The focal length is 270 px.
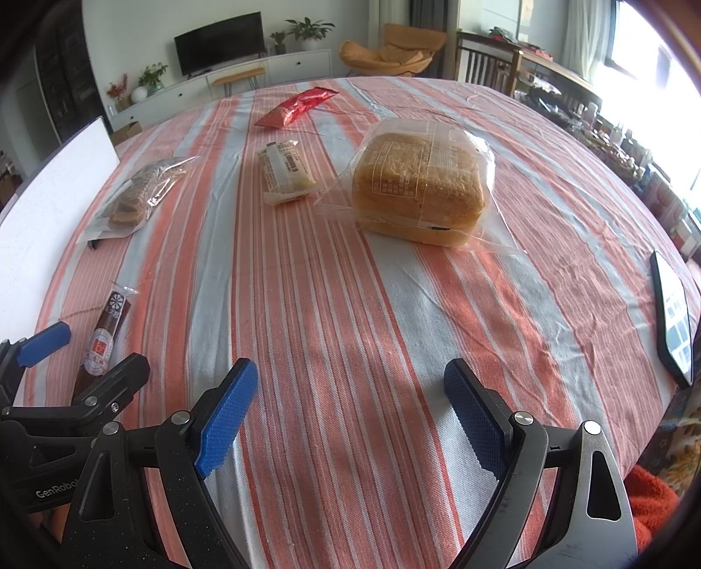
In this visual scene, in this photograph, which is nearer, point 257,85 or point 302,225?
point 302,225

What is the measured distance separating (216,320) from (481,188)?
15.7 cm

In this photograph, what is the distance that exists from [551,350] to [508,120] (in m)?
0.41

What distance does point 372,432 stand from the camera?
10.1 cm

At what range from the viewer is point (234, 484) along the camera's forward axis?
87 millimetres

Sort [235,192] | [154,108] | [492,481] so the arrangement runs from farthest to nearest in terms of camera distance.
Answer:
[154,108] → [235,192] → [492,481]

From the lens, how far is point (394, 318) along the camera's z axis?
132 millimetres

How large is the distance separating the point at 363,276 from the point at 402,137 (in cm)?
9.2

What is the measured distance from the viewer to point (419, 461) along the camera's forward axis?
0.09m

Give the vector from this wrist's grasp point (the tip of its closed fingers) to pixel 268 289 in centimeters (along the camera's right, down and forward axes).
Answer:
(-4.4, -3.6, 1.5)

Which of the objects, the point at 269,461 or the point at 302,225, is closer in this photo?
the point at 269,461

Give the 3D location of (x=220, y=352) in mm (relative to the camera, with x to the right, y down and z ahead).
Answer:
(-63, 32, 123)

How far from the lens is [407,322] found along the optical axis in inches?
5.14

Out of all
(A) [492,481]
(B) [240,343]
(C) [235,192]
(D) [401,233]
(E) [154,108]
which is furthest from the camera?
(E) [154,108]

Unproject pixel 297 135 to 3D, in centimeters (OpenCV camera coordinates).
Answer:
(-5.4, -16.8, 25.8)

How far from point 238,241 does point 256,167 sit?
3.92 inches

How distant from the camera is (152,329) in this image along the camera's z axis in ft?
0.43

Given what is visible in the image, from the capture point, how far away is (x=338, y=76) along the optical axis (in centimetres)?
203.2

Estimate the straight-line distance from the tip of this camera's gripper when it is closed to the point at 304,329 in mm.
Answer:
27

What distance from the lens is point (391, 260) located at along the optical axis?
0.15 metres

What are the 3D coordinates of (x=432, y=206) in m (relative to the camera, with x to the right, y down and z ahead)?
(0.043, -0.042, 0.128)

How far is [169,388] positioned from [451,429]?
137 millimetres

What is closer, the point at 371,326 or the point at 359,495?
the point at 359,495

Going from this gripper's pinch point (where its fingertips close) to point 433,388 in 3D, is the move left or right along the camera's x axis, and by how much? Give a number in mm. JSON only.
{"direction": "right", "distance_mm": 38}

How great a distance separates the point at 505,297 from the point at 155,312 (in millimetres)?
210

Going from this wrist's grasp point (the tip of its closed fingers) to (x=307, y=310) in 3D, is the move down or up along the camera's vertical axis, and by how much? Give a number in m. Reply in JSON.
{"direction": "up", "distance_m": 0.026}

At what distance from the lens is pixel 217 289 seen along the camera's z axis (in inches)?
5.72
